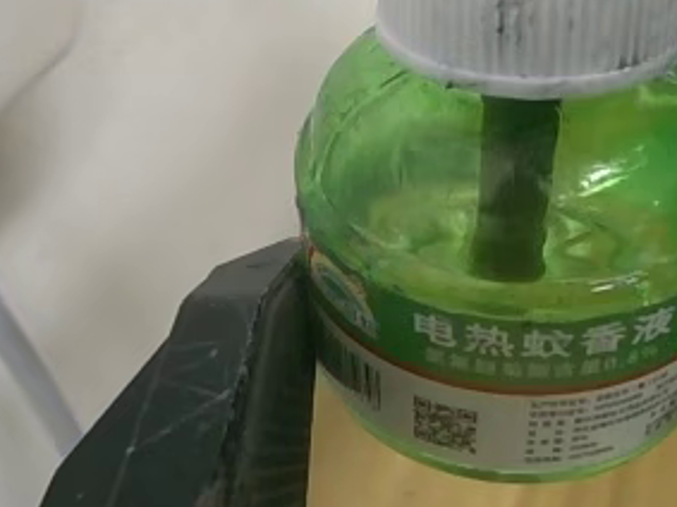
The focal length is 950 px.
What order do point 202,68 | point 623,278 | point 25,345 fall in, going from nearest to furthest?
point 623,278, point 25,345, point 202,68

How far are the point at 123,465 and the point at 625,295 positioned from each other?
0.04 m

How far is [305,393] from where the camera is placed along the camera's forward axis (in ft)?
0.29

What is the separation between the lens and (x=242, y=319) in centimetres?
7.8

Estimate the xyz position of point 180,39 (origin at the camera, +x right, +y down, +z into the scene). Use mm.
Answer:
(-45, -61, 271)

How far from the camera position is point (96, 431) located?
0.07 meters

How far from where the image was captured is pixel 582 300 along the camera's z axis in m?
0.07

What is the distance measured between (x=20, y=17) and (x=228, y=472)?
13.4 centimetres

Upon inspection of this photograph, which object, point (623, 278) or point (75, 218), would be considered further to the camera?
point (75, 218)

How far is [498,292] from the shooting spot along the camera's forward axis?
74mm

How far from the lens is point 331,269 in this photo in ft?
0.27

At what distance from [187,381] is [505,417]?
0.088 ft

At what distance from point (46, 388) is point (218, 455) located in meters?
0.16

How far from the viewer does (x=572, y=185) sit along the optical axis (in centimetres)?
7.2

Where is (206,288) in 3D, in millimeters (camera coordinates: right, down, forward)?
(-11, 3, 85)

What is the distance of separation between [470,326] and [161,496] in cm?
2.6

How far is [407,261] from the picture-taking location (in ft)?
0.25

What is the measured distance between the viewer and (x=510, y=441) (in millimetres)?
82

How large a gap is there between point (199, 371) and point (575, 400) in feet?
0.10

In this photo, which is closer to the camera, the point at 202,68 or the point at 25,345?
the point at 25,345

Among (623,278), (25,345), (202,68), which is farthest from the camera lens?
(202,68)

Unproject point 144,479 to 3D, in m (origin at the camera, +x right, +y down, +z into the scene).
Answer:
(-0.013, 0.015, 0.065)
